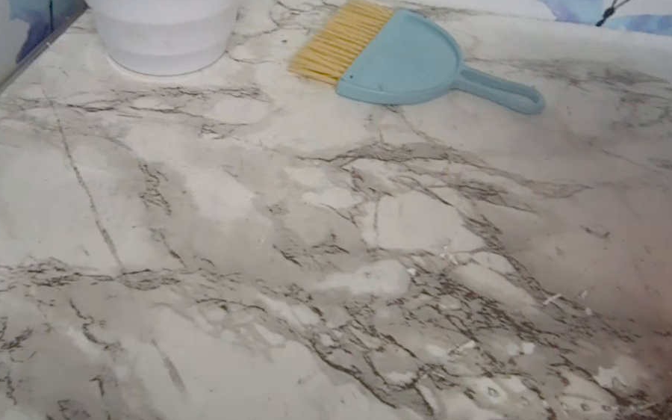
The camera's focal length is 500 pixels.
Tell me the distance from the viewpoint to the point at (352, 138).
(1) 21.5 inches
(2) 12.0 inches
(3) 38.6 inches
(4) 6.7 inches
(2) 12.0 inches
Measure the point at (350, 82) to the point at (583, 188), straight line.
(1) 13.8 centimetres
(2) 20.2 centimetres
(1) 13.8 centimetres
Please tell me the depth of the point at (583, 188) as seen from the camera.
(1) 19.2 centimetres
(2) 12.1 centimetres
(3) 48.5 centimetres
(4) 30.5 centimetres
(4) 30.5 centimetres
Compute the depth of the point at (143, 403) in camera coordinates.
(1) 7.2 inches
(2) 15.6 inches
(1) 7.2 inches
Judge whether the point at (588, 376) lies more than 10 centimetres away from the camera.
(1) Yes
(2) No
(1) Yes
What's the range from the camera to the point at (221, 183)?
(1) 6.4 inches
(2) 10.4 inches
(2) 10.4 inches
